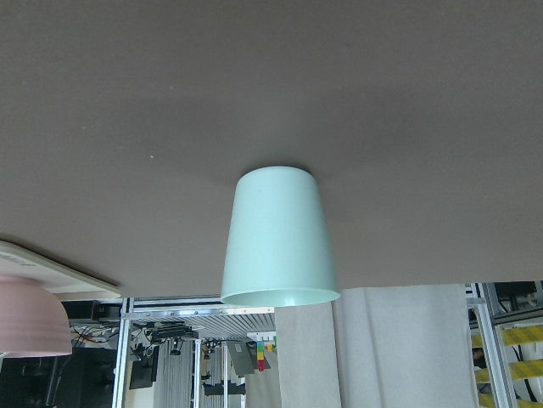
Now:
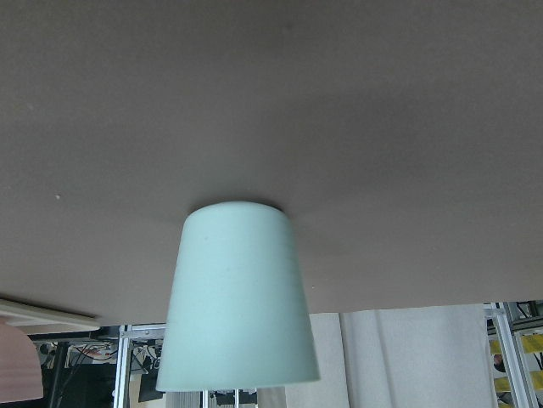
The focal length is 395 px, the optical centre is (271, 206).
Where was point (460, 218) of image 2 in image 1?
[447, 188]
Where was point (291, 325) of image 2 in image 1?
[324, 253]
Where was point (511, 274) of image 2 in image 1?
[488, 249]
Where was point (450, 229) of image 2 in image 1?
[438, 200]
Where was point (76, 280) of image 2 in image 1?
[124, 240]
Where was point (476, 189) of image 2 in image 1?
[459, 162]
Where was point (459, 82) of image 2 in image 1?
[449, 80]
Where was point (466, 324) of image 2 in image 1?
[449, 311]
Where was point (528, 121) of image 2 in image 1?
[495, 109]
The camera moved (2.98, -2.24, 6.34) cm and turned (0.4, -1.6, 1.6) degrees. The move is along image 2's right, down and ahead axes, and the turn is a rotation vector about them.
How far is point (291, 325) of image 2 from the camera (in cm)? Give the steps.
Match in image 1: (324, 253)
Lens distortion: small
Without the rotation = (324, 253) rotated by (-0.4, 1.6, -1.6) degrees = (337, 254)
Parallax in y = 254 - 325 = -71 px
Pixels from centre = 254 - 206 = 48 px
Depth = (focal length × move down - pixels from centre × move ahead) / parallax = (395 × (-2.24) - 48 × 6.34) / (-71) = (-884.8 - 304.32) / (-71) = -1189.12 / (-71) = 16.7 cm
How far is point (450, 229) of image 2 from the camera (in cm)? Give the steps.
Match in image 1: (438, 200)
Lens distortion: small
Without the rotation = (438, 200) rotated by (-0.4, 1.6, -1.6) degrees = (451, 198)
Parallax in y = 198 - 229 = -31 px
Pixels from centre = 198 - 206 = -8 px
Depth = (focal length × move down - pixels from centre × move ahead) / parallax = (395 × (-2.24) - (-8) × 6.34) / (-31) = (-884.8 - (-50.72)) / (-31) = -834.08 / (-31) = 26.9 cm
